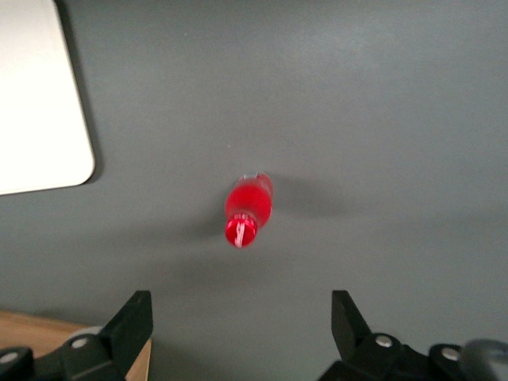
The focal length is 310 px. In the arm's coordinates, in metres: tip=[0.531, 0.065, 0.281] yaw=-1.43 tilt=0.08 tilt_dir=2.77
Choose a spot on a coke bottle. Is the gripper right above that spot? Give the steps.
Coke bottle: pixel (248, 207)
Spot straight below the gripper: (251, 227)
Error right in the image ≈ -0.005 m
Error up in the image ≈ 0.011 m
Image right, in the arm's axes = (cos(yaw), sin(yaw)) = (cos(-1.43), sin(-1.43)) = (0.140, -0.990)
Image up, in the arm's axes = (-sin(yaw), cos(yaw)) = (0.990, 0.140)
Move = error right × image right + error up × image up = -0.005 × (0.140, -0.990) + 0.011 × (0.990, 0.140) = (0.010, 0.006) m
Goal = tip + move = (0.531, 0.065) + (0.010, 0.006) = (0.541, 0.071) m
Length of the move = √(0.010² + 0.006²) = 0.012 m
Lined up (within 0.02 m)? 0.012 < 0.02, so yes
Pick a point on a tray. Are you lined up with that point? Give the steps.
Tray: pixel (40, 103)
Spot straight below the gripper: (251, 227)
Error right in the image ≈ -0.294 m
Error up in the image ≈ 0.126 m
Image right, in the arm's axes = (cos(yaw), sin(yaw)) = (cos(-1.43), sin(-1.43)) = (0.140, -0.990)
Image up, in the arm's axes = (-sin(yaw), cos(yaw)) = (0.990, 0.140)
Move = error right × image right + error up × image up = -0.294 × (0.140, -0.990) + 0.126 × (0.990, 0.140) = (0.084, 0.309) m
Goal = tip + move = (0.531, 0.065) + (0.084, 0.309) = (0.615, 0.374) m
Length of the move = √(0.084² + 0.309²) = 0.320 m
Lined up (within 0.02 m)? 0.320 ≥ 0.02, so no
